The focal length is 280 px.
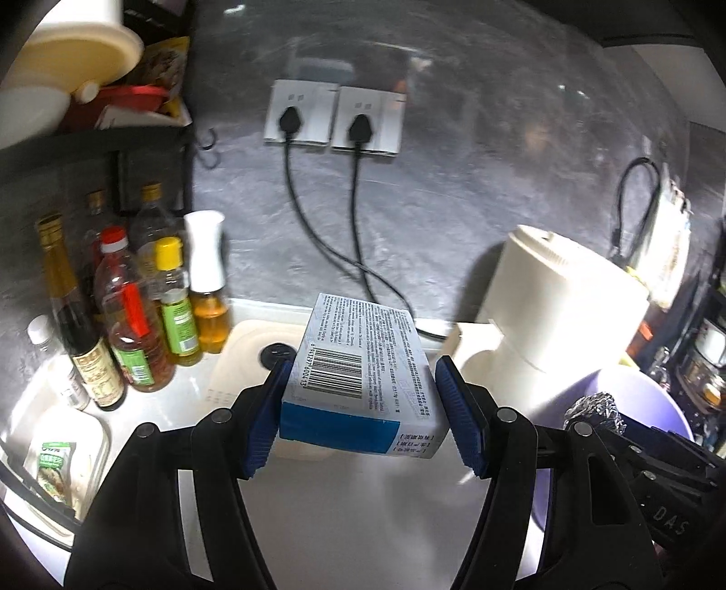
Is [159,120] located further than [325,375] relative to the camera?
Yes

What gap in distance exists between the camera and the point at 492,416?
0.074 meters

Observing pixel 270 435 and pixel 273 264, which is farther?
pixel 273 264

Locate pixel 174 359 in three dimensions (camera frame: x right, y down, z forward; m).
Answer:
(-0.276, 0.100, 0.335)

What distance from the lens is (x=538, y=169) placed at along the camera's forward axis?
1.155ft

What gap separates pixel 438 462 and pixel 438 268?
0.939 feet

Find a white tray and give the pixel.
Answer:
[85, 439]

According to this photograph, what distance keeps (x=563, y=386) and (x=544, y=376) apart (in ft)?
0.109

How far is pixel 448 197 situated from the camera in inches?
14.77

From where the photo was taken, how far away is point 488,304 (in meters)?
0.363

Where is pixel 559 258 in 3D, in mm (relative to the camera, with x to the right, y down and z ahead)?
(204, -34, 234)

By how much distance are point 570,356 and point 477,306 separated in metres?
0.242

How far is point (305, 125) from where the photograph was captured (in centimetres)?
30.8

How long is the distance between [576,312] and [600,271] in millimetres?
61

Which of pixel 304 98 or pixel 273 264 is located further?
pixel 273 264

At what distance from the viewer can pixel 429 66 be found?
10.96 inches

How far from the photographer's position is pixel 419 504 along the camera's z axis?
0.770 feet

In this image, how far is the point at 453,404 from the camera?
90mm
